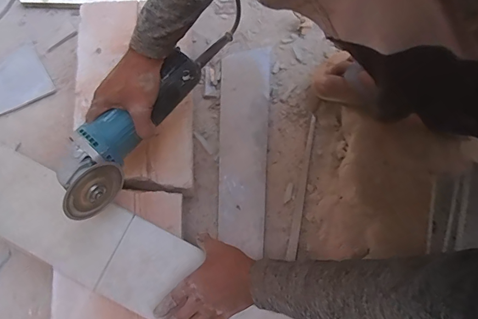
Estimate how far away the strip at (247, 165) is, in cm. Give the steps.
Edges: (250, 49), (244, 253)
Physical span ≈ 35.9 cm
Span in the image = √((250 - 244)² + (253 - 49)²) = 204 px
Focal length ≈ 380 px
Depth = focal length × physical span / span in the image = 380 × 35.9 / 204 = 66.9 cm
